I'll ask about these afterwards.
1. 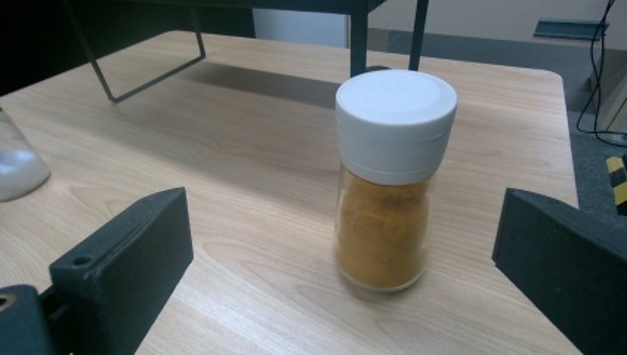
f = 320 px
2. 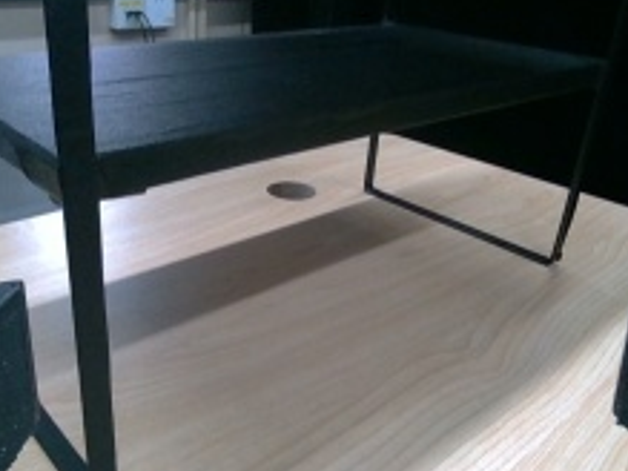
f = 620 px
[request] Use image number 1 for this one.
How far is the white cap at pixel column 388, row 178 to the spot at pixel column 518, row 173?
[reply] 27 centimetres
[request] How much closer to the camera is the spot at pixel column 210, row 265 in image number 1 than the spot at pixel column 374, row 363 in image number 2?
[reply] 13 centimetres
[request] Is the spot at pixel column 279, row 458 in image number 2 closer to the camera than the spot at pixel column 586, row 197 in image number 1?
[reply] Yes
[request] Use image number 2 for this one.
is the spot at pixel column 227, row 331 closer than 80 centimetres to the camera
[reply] Yes
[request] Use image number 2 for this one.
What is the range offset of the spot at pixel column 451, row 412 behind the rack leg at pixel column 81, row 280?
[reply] 14 centimetres
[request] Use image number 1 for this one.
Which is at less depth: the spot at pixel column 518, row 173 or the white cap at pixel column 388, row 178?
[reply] The white cap at pixel column 388, row 178
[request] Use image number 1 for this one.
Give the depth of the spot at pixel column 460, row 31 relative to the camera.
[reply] 155 centimetres
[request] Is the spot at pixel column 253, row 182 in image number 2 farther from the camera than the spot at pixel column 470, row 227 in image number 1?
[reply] Yes
